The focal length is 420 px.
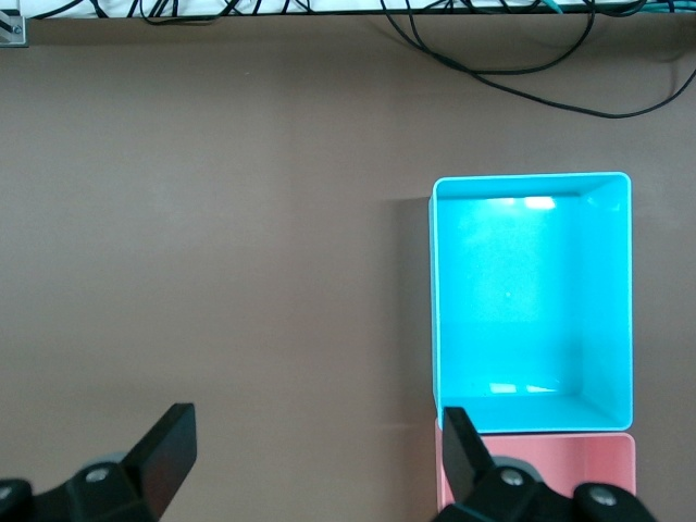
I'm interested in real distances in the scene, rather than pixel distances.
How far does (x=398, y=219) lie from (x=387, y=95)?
18.3cm

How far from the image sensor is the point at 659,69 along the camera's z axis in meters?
0.603

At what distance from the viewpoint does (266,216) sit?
628mm

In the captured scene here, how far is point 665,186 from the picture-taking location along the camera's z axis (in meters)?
0.608

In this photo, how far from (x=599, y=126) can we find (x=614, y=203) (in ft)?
0.476

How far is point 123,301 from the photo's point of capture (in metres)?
0.639

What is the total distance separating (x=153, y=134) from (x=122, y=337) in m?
0.313

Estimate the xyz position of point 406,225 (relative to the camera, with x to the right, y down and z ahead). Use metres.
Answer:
(0.082, -0.055, 0.622)

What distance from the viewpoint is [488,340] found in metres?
0.622

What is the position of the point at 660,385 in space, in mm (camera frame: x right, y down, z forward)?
(458, 182, 616)

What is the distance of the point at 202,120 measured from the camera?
2.058 ft

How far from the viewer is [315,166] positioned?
0.624 meters

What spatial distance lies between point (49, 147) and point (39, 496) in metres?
0.694

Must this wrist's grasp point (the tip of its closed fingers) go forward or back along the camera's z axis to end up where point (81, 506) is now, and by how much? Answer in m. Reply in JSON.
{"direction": "back", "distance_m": 0.069}

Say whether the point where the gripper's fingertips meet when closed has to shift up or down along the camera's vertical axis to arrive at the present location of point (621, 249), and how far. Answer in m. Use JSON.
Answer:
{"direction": "up", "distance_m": 0.076}

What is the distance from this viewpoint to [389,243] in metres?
0.623

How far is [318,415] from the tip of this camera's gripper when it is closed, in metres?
0.502

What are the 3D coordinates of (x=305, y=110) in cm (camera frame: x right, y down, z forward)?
(-6.8, -22.6, 62.2)

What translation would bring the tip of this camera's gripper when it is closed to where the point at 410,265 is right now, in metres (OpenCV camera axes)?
(0.099, -0.055, 0.460)

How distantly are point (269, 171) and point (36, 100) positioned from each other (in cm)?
37.4

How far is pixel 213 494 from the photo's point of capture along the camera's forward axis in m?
0.643

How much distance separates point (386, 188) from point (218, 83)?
11.70 inches
